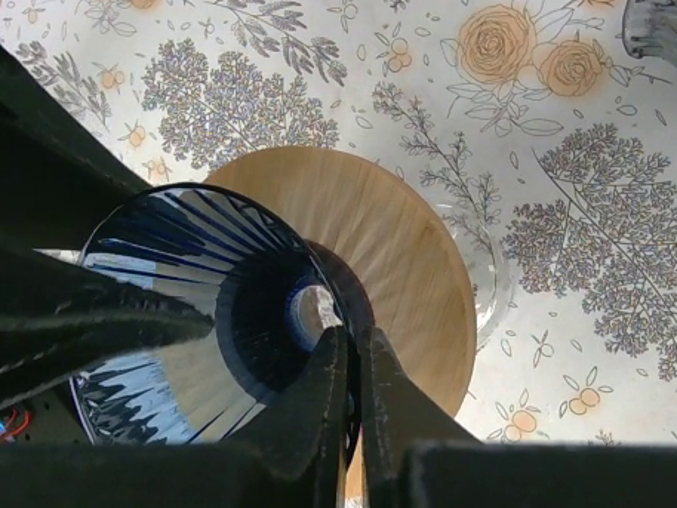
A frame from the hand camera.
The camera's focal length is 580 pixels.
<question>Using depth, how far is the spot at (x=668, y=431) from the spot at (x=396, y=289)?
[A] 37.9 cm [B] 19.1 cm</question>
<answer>[B] 19.1 cm</answer>
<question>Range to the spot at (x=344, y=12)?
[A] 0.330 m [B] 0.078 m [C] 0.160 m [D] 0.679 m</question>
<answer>[A] 0.330 m</answer>
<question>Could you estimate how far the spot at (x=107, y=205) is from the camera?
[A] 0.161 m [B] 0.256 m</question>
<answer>[A] 0.161 m</answer>
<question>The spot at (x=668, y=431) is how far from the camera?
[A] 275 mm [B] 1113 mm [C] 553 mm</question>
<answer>[A] 275 mm</answer>
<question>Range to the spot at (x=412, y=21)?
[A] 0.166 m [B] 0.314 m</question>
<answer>[B] 0.314 m</answer>
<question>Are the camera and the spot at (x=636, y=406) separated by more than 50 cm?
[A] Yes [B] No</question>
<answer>[B] No</answer>
